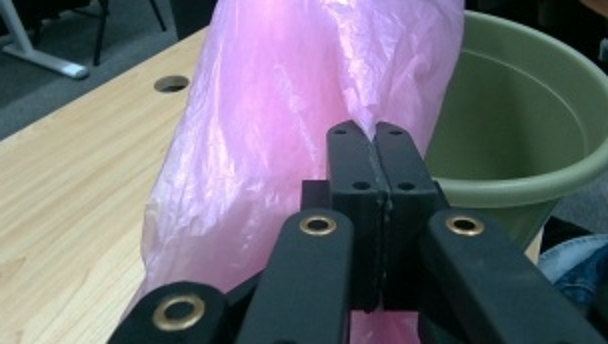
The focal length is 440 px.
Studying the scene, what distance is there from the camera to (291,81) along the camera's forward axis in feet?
0.511

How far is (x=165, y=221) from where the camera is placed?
142 millimetres

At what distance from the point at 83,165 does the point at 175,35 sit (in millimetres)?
1798

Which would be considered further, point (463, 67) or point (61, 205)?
point (61, 205)

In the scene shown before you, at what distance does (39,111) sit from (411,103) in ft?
6.234

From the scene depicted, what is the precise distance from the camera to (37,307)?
1.230ft

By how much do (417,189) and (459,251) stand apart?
19mm

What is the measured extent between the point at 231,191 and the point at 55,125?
1.709 ft

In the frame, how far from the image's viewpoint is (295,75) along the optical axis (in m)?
0.156

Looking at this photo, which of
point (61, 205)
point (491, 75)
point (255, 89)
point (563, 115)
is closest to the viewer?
point (255, 89)

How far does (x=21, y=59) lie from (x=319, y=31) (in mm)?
2281

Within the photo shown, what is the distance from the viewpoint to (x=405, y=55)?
0.157 metres

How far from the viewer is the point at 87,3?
2.323 meters

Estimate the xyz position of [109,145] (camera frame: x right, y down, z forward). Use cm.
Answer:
(-23.3, -3.3, 53.4)

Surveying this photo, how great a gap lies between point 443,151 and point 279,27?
0.841 ft

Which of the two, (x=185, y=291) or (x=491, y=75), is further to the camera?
(x=491, y=75)

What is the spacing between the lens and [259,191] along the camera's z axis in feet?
0.451

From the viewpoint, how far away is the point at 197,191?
144mm

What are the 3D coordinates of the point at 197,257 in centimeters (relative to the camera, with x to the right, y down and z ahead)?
(-3.2, 2.6, 13.4)

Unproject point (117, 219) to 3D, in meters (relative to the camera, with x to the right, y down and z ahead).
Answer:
(-0.185, 0.046, 0.446)

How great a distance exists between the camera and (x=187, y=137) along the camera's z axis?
0.164m

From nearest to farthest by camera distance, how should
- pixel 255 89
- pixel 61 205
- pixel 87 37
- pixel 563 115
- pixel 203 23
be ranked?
1. pixel 255 89
2. pixel 563 115
3. pixel 61 205
4. pixel 203 23
5. pixel 87 37

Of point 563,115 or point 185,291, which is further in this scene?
point 563,115
